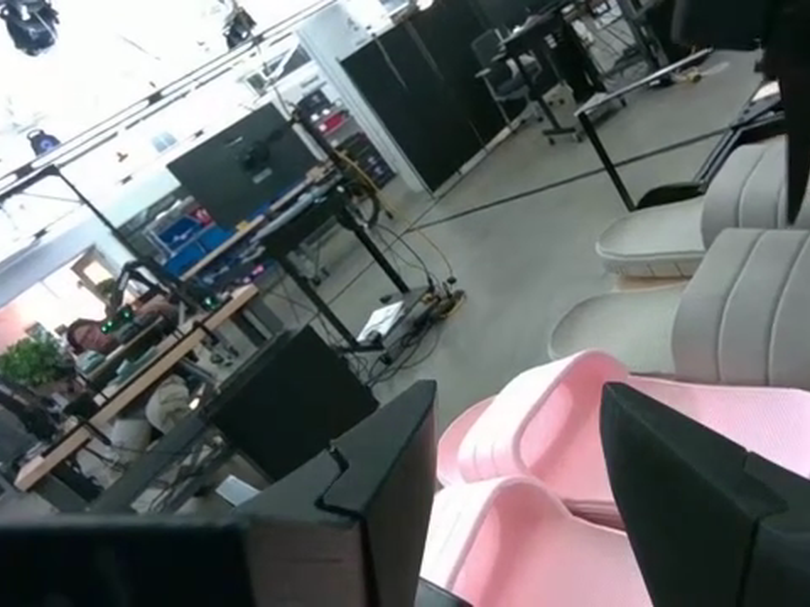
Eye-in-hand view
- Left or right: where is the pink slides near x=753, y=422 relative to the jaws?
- Right.
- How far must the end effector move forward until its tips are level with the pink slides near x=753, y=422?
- About 12.7 cm.
